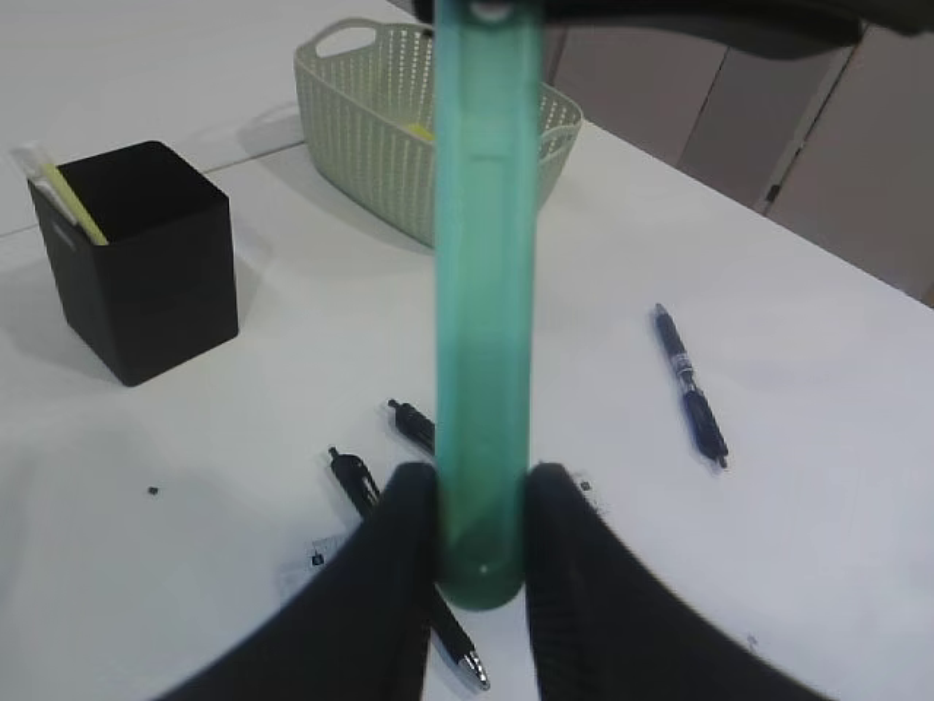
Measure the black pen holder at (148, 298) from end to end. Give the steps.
Actual span ≈ 12.3 cm
Opposite edges: (116, 151), (176, 365)
Span in the image = √((176 - 116)² + (365 - 151)²) = 222 px
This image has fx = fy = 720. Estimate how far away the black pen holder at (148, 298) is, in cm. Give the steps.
Depth = focal length × actual span / span in the image = 720 × 12.3 / 222 = 39.9 cm
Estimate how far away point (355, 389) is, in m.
0.435
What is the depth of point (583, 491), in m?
0.404
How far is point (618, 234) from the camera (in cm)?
60.0
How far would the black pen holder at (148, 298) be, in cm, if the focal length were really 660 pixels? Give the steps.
Depth = focal length × actual span / span in the image = 660 × 12.3 / 222 = 36.6 cm
